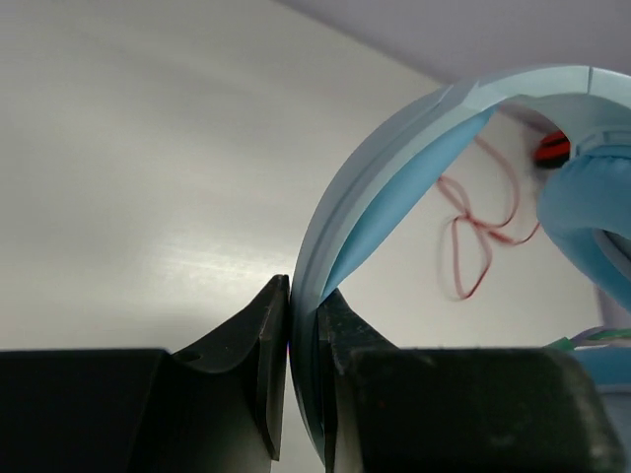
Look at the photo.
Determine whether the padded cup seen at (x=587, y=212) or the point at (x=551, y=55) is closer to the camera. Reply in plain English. Going with the padded cup seen at (x=587, y=212).
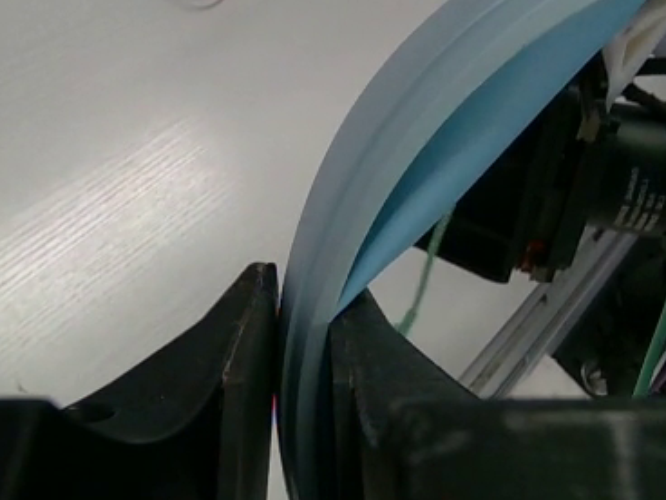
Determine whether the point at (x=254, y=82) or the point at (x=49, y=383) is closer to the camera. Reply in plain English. Going with the point at (x=49, y=383).
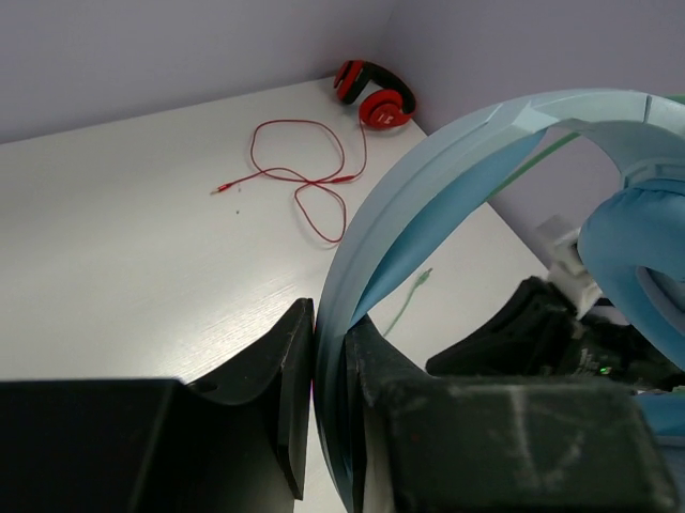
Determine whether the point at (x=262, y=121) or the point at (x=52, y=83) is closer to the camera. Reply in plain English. Going with the point at (x=52, y=83).
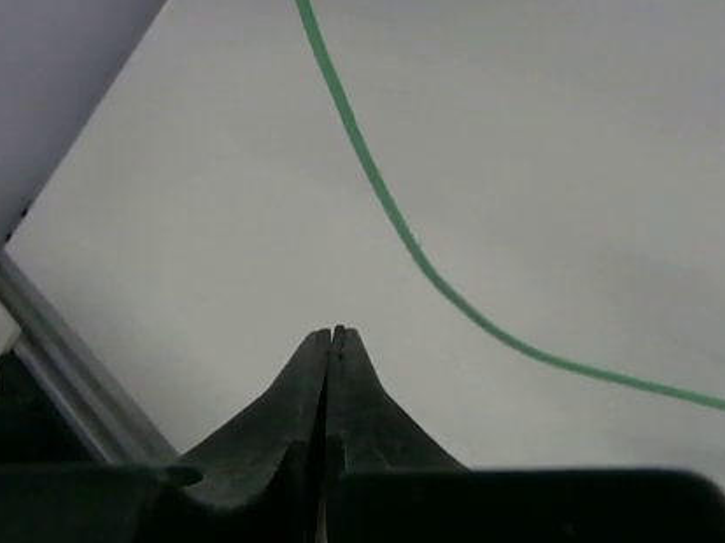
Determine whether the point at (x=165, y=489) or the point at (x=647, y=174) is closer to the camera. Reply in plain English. Going with the point at (x=165, y=489).
